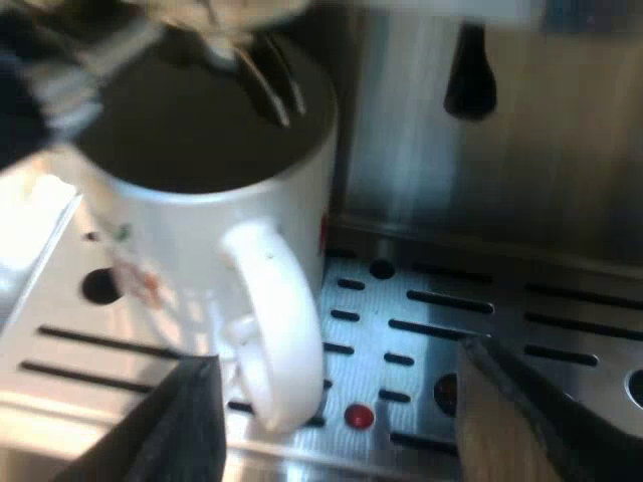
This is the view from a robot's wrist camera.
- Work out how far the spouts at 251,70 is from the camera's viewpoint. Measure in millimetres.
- 155 mm
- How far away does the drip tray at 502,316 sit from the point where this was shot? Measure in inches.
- 10 in
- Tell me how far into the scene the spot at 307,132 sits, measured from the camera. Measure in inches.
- 7 in
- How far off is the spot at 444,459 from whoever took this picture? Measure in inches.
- 9 in
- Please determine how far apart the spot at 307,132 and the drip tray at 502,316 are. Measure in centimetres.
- 13 cm
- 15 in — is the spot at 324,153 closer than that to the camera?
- Yes
